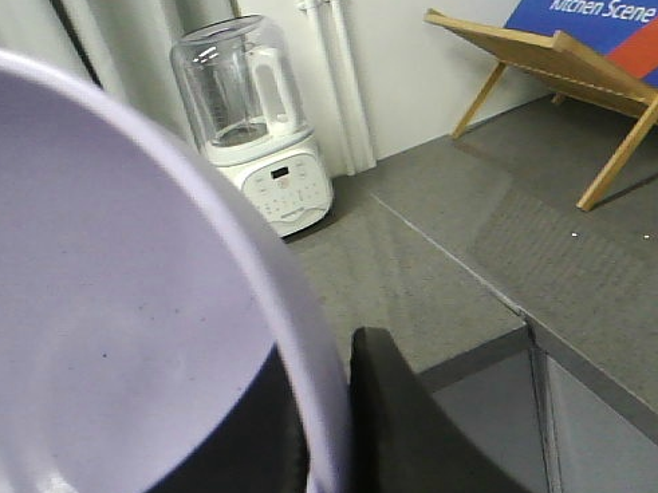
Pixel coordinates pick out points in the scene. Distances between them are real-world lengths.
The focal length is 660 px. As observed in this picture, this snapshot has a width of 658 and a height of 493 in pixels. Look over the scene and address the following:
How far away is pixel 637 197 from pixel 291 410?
1.034 m

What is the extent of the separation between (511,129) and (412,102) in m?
0.212

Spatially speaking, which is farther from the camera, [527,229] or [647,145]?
[647,145]

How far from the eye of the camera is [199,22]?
122.3cm

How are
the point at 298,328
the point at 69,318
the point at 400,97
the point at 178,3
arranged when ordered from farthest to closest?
the point at 400,97 > the point at 178,3 > the point at 69,318 > the point at 298,328

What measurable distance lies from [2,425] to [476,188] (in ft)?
3.465

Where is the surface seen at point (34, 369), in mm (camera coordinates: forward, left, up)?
(179, 78, -32)

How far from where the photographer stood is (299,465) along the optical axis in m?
0.077

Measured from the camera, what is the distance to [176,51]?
1087 millimetres

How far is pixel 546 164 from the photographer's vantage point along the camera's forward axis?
1.178 meters

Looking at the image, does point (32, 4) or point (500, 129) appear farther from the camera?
point (500, 129)

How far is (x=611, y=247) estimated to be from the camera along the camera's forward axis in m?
0.906

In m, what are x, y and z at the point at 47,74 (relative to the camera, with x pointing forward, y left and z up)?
(0.106, 0.045, 0.028)

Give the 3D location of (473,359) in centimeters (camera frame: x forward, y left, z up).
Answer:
(80.7, -17.4, -13.6)

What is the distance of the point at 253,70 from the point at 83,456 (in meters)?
0.968

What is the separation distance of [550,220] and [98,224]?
935 millimetres

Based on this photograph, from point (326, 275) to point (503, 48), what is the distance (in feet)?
1.628

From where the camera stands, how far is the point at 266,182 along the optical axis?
1.093 metres

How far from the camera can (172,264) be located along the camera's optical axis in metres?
0.160

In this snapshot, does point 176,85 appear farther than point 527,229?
Yes

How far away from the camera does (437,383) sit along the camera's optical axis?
801 millimetres

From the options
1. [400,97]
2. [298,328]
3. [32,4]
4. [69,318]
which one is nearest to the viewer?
[298,328]

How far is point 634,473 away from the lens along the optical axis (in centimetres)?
74.5
